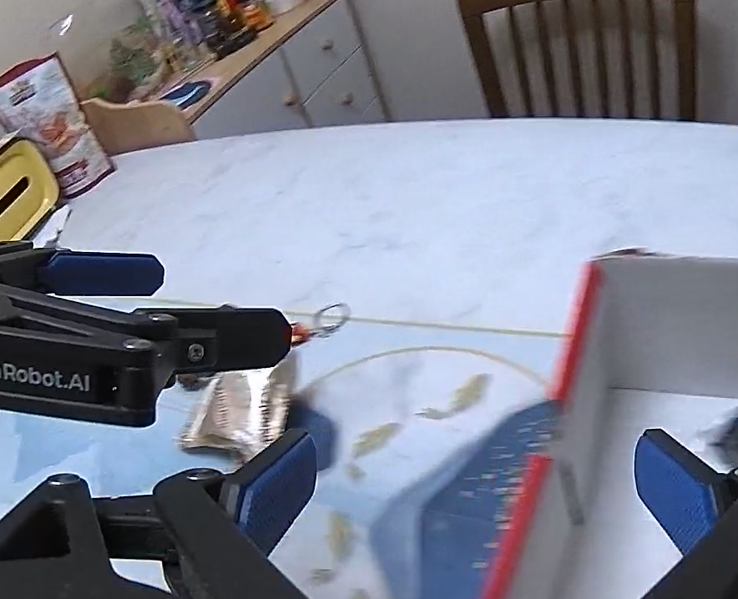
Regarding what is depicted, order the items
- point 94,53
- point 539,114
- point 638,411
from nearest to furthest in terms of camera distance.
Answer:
1. point 638,411
2. point 94,53
3. point 539,114

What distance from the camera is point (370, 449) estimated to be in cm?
40.5

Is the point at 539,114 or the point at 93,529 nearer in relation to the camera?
the point at 93,529

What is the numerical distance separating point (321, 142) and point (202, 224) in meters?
0.18

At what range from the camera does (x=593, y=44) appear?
1.09 meters

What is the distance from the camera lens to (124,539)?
85mm

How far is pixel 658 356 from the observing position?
33.5 cm

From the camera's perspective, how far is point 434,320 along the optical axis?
471 millimetres

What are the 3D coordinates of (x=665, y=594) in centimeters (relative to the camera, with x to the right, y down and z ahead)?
(3.1, 3.3, 5.7)

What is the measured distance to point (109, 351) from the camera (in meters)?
0.13

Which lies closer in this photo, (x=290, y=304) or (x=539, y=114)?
(x=290, y=304)

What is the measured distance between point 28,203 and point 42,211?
3.0 centimetres

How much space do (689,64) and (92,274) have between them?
1078 millimetres

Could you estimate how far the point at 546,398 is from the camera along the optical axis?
0.39 m

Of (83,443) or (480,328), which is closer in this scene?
(480,328)

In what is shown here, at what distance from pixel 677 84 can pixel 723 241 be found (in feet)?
2.52

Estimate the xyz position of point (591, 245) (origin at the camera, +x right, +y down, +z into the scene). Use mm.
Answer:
(176, -43, 473)

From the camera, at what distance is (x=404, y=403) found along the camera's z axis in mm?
425

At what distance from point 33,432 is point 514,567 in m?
0.50

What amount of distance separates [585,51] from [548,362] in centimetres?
93.2

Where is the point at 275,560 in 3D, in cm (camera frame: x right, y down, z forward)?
(-6.3, 16.2, 36.6)

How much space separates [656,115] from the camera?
109.4cm

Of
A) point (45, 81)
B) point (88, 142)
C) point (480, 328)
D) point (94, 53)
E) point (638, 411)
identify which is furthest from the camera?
point (94, 53)
